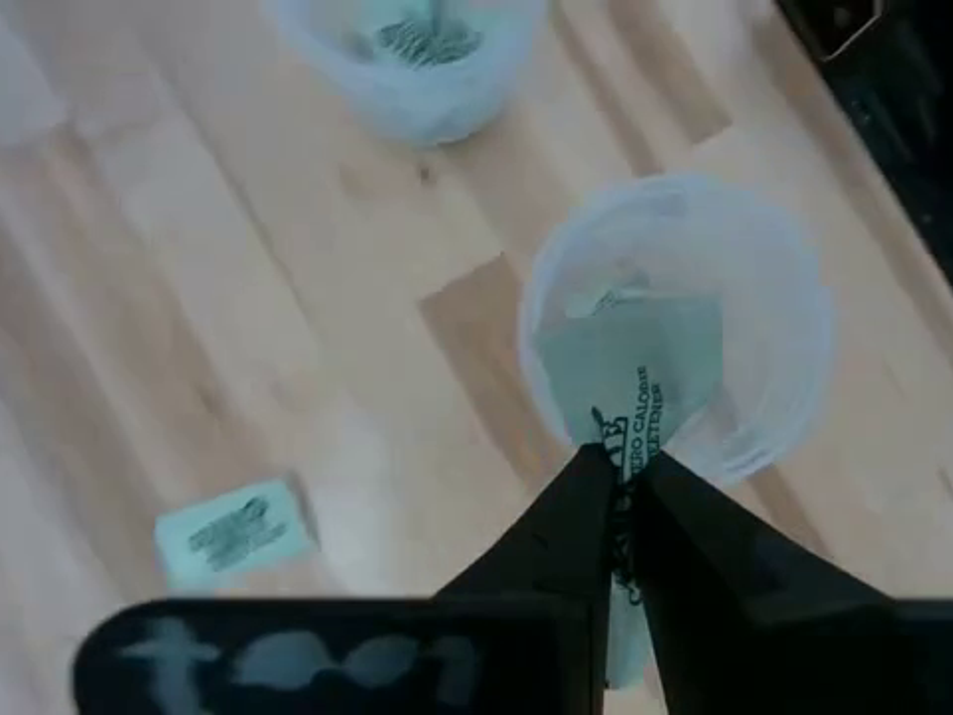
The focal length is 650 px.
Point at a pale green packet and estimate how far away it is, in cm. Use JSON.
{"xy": [239, 533], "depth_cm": 27.2}
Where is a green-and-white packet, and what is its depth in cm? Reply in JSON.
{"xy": [632, 358], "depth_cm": 10.3}
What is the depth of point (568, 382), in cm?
10.4
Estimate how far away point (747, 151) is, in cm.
31.5
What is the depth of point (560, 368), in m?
0.105
